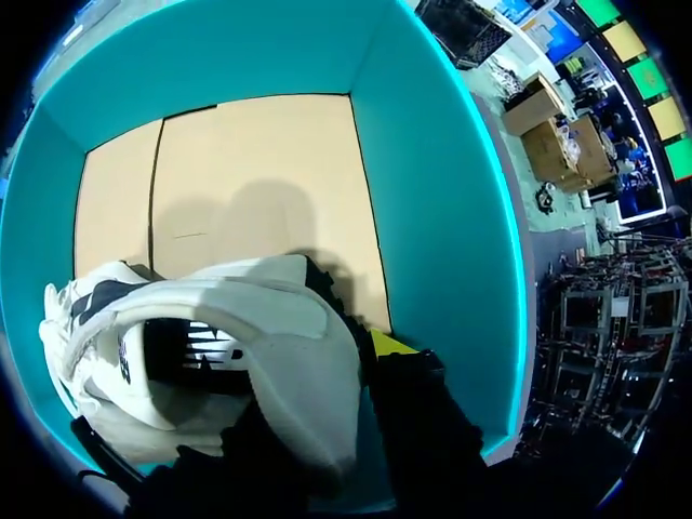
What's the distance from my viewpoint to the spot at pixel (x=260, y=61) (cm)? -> 13.8
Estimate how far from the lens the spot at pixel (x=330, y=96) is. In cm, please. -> 20.7
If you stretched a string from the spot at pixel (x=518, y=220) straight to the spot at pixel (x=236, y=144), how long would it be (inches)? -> 14.8
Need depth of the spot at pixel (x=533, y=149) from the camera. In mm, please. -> 1451
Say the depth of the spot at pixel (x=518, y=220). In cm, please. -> 27.7
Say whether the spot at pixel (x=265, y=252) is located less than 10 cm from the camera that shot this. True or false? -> false
